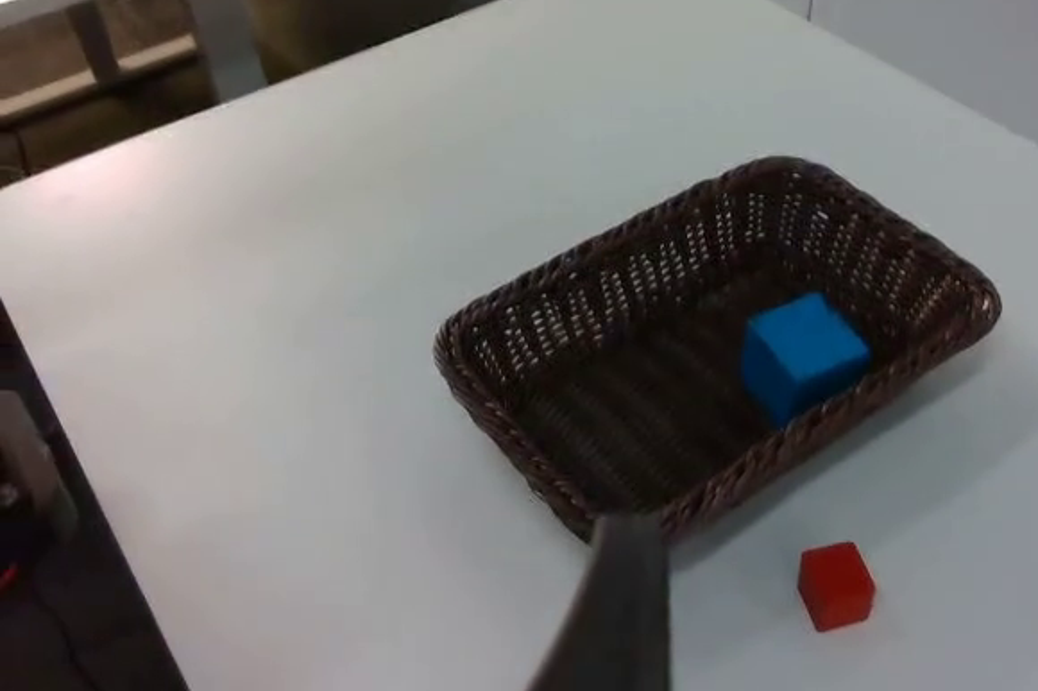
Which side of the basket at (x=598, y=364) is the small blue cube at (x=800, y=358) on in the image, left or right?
right
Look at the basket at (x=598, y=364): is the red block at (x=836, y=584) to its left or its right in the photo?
right
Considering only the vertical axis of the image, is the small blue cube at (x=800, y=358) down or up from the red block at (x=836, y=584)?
up
